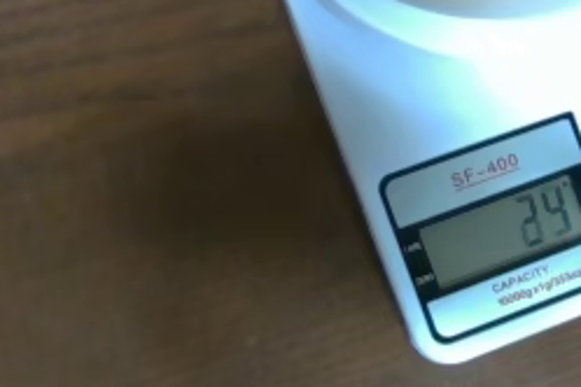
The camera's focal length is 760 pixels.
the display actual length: 5.0 cm
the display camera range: 24.0 cm
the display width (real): 2.0 cm
